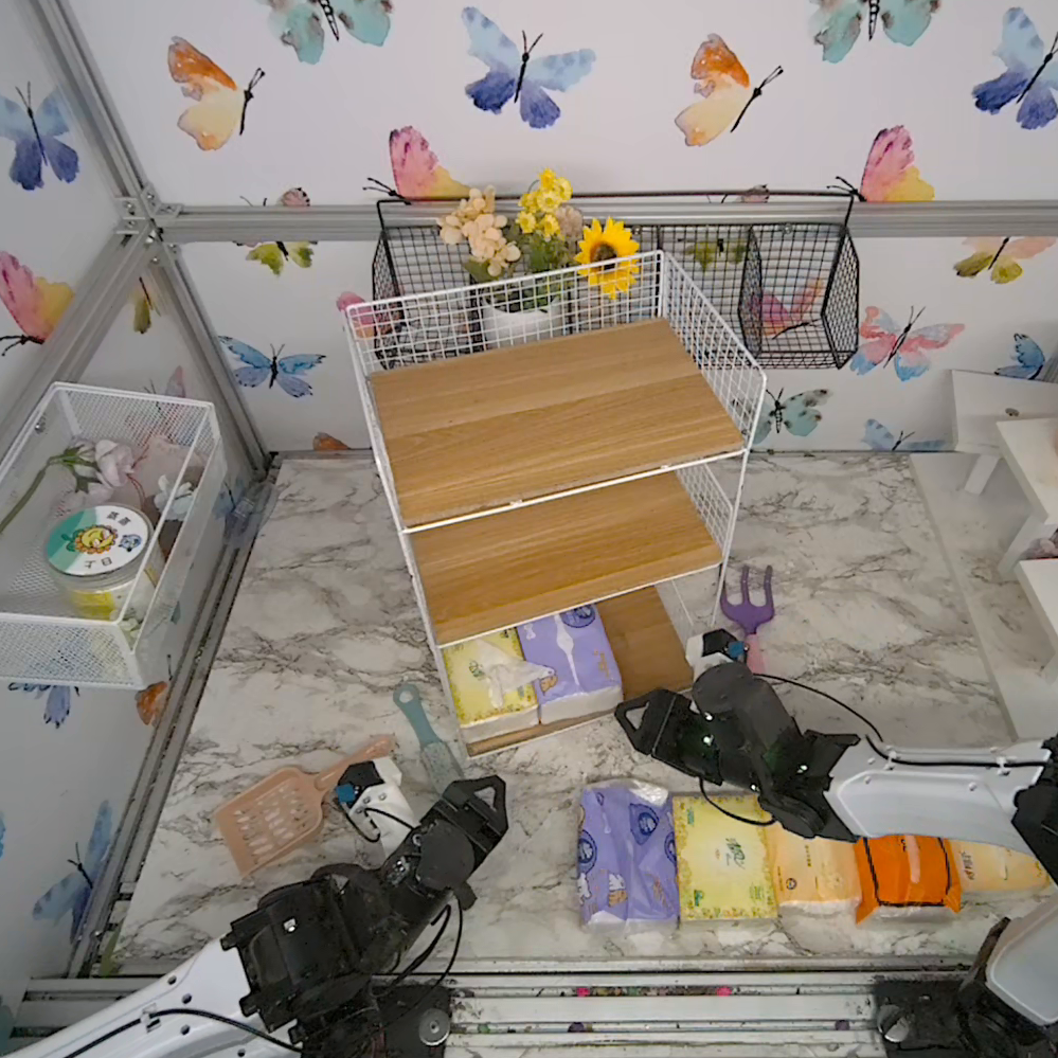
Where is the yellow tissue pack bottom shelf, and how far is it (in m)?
(492, 677), 0.909 m
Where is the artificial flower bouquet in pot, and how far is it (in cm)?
(525, 252), 86.9 cm
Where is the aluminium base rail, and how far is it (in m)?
(821, 1032), 0.758 m
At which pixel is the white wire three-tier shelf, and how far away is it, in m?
(570, 442), 0.672 m
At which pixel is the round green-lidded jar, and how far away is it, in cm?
(96, 551), 65.9 cm
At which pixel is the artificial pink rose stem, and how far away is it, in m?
(155, 472), 0.800 m
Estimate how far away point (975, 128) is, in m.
0.895
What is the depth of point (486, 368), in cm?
74.5
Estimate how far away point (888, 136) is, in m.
0.906
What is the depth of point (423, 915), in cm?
59.9
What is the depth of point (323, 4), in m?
0.801
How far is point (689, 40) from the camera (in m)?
0.829
